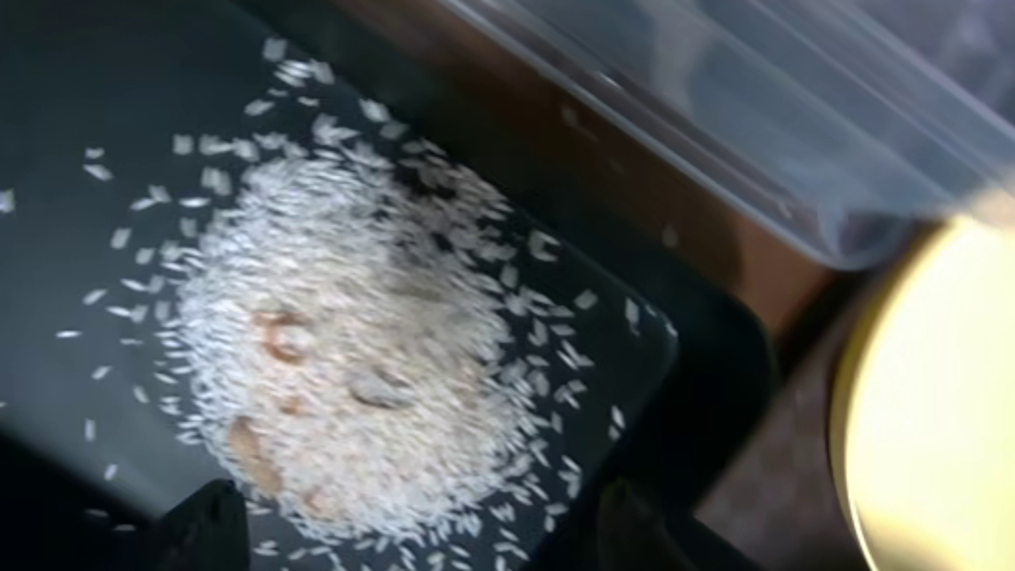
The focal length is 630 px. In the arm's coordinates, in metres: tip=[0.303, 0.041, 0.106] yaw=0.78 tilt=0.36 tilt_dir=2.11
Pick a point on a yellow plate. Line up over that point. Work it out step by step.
Yellow plate: at (932, 397)
Spot straight below the gripper: (386, 357)
Offset right in the image: about 0.194 m
Offset up in the image: about -0.017 m
Image right, in the arm's axes = (cos(yaw), sin(yaw)) = (cos(0.78), sin(0.78)) = (0.711, 0.703)
Image up, in the arm's axes = (-sin(yaw), cos(yaw)) = (-0.703, 0.711)
Move = offset right * image right + offset up * image up = 0.194 * (0.711, 0.703) + (-0.017) * (-0.703, 0.711) = (0.150, 0.124) m
New position = tip + move = (0.303, 0.041) + (0.150, 0.124) = (0.453, 0.165) m
Distance to move = sqrt(0.150^2 + 0.124^2) = 0.195 m
Already lined up (within 0.02 m)? 0.195 >= 0.02, so no
